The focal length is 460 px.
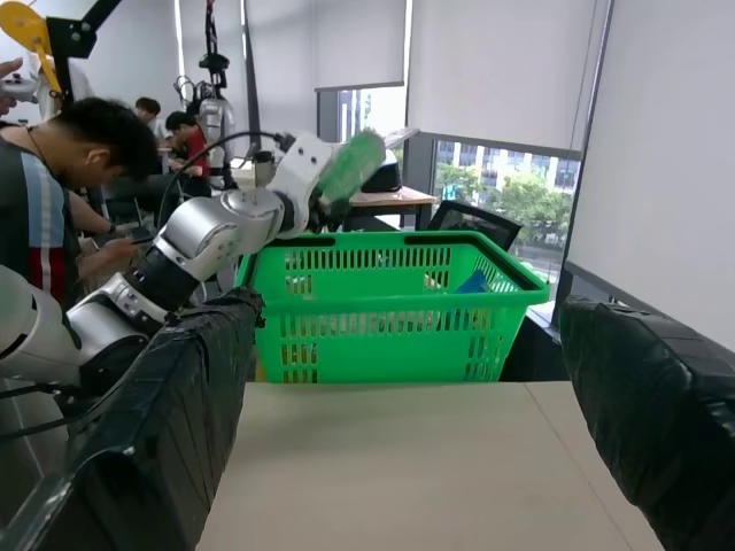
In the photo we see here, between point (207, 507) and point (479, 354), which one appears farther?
point (479, 354)

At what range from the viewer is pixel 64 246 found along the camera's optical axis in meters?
0.970

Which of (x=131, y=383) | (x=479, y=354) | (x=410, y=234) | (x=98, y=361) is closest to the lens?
(x=131, y=383)

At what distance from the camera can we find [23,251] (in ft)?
3.037

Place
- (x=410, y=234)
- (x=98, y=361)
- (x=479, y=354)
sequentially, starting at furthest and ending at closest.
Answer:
(x=410, y=234)
(x=479, y=354)
(x=98, y=361)

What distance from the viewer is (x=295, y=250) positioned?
0.822m

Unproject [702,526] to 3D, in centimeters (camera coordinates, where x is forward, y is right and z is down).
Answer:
(6.2, 4.7, 3.4)

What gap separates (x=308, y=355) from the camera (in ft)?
1.943

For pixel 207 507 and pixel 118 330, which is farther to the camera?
pixel 118 330

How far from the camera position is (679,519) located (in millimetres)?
65

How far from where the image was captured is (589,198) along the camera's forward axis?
1.081m

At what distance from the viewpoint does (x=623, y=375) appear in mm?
76

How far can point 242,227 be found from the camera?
38.6 cm

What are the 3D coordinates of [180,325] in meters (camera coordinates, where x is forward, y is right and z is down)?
(0.076, -0.030, 0.008)

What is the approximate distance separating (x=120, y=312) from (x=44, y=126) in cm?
83.1

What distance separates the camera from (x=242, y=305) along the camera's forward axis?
95 millimetres

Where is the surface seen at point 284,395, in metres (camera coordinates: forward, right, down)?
(0.563, -0.094, 0.148)

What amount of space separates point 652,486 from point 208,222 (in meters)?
0.354

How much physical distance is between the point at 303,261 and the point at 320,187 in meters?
0.383

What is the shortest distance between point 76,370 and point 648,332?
1.264ft

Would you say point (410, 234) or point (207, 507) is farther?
point (410, 234)

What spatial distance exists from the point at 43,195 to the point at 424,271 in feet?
2.632

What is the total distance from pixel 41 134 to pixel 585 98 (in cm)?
122.0
